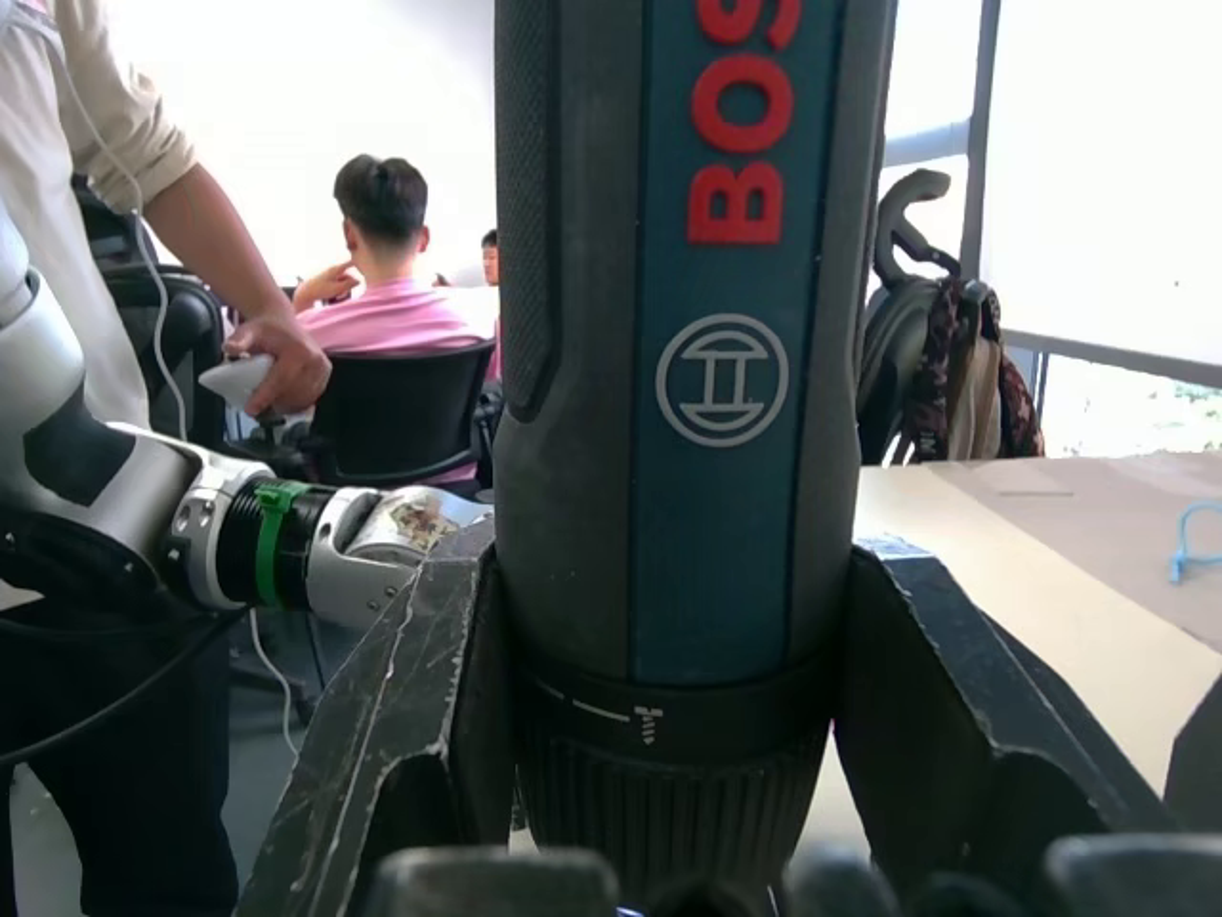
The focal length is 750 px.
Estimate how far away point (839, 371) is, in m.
0.068
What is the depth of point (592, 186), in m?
0.062
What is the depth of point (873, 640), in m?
0.076
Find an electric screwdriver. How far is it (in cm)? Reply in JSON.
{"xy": [690, 144], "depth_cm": 6.0}
